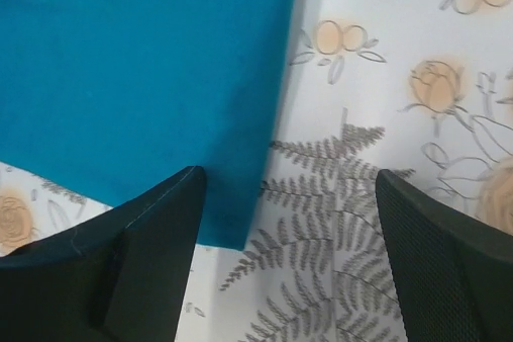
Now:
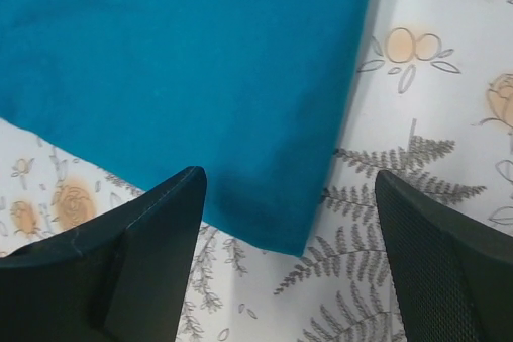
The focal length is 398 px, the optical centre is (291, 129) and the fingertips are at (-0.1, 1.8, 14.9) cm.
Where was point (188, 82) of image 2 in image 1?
[121, 81]
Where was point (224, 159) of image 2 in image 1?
[160, 158]
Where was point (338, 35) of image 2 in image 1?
[267, 29]
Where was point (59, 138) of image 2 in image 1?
out of view
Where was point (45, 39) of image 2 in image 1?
out of view
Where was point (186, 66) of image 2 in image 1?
[118, 65]
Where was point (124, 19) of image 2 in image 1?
[52, 19]
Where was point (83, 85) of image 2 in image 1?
[12, 90]
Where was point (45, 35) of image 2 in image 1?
out of view
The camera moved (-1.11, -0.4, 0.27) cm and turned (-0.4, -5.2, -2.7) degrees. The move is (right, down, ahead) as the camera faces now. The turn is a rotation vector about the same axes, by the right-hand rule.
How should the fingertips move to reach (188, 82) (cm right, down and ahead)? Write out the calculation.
In image 1: (121, 81)
Lens distortion: small
Without the rotation = (121, 81) rotated by (0.4, 5.2, 2.7) degrees = (164, 73)
Parallax in x = 164 - 188 = -24 px
Pixels from centre = 164 - 291 = -127 px
Depth = (focal length * move right - pixels from centre * move ahead) / parallax = (398 * (-1.11) - (-127) * 0.27) / (-24) = (-441.78 - (-34.29)) / (-24) = -407.49 / (-24) = 17.0 cm
Right of the camera = (x - centre x) * depth / focal length = (188 - 291) * 17.0 / 398 = -4.4 cm
Down from the camera = (y - centre y) * depth / focal length = (82 - 129) * 17.0 / 398 = -2.0 cm
Offset = (right, down, depth) - fingertips = (-4.4, -2.0, 17.0) - (-0.1, 1.8, 14.9) = (-4.3, -3.8, 2.1) cm
Between the fingers? no
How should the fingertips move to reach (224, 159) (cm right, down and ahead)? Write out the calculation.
In image 1: (160, 158)
Lens distortion: small
Without the rotation = (160, 158) rotated by (0.4, 5.2, 2.7) degrees = (198, 149)
Parallax in x = 198 - 224 = -26 px
Pixels from centre = 198 - 291 = -93 px
Depth = (focal length * move right - pixels from centre * move ahead) / parallax = (398 * (-1.11) - (-93) * 0.27) / (-26) = (-441.78 - (-25.11)) / (-26) = -416.67 / (-26) = 16.0 cm
Right of the camera = (x - centre x) * depth / focal length = (224 - 291) * 16.0 / 398 = -2.7 cm
Down from the camera = (y - centre y) * depth / focal length = (159 - 129) * 16.0 / 398 = 1.2 cm
Offset = (right, down, depth) - fingertips = (-2.7, 1.2, 16.0) - (-0.1, 1.8, 14.9) = (-2.6, -0.6, 1.1) cm
Between the fingers? maybe
